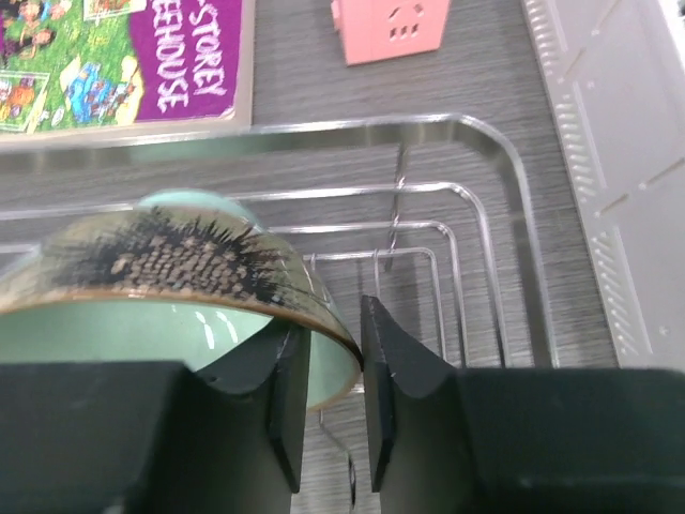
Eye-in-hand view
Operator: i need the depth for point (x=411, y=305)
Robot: 22.2 centimeters.
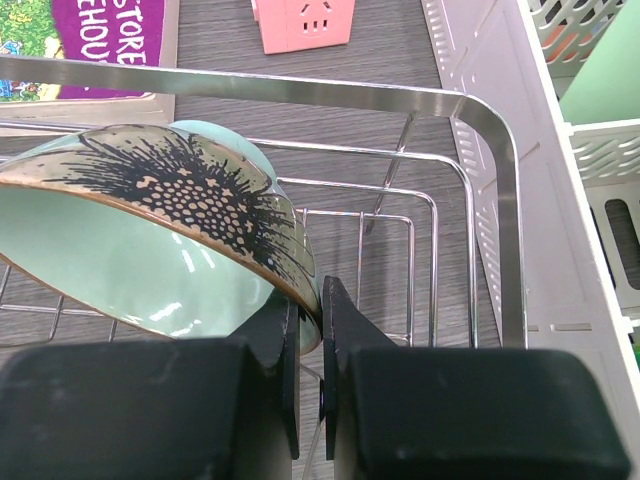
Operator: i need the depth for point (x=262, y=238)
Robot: 10.6 centimeters.
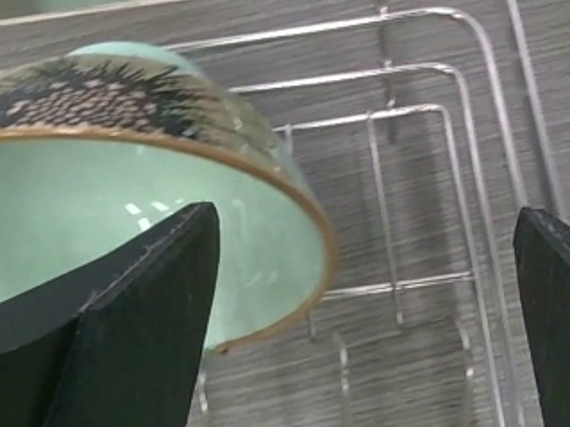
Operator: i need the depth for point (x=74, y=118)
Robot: 14.7 centimeters.
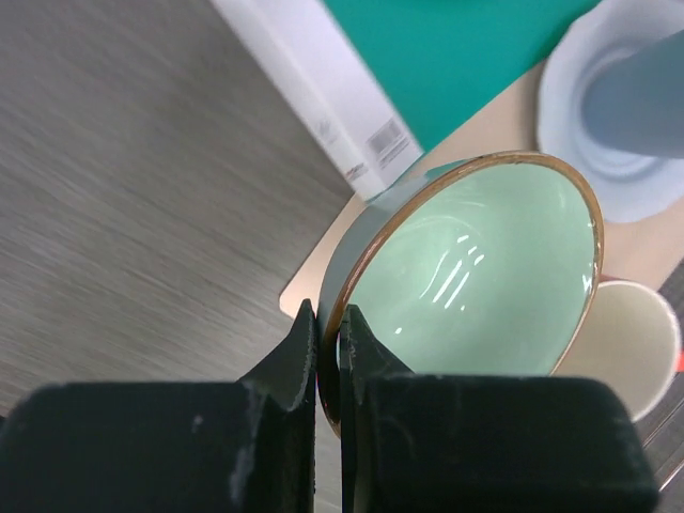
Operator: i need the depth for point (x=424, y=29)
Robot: 25.2 centimeters.
